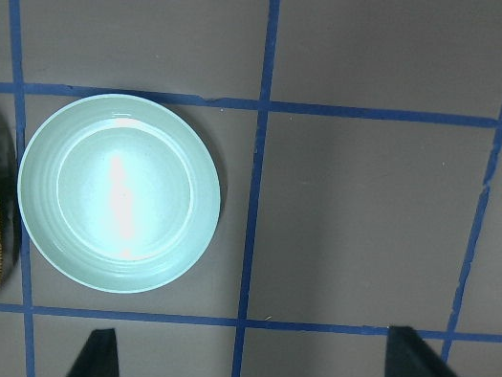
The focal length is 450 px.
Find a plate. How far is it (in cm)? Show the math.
Pixel: (119, 186)
Edges: (18, 193), (219, 193)
Size in the image = 219 - 18 = 201 px
True size: about 19.5 cm
Distance = focal length * true size / size in the image = 450 * 19.5 / 201 = 43.7 cm
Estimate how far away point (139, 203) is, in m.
0.457
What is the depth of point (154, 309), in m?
0.499
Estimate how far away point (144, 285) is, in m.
0.466
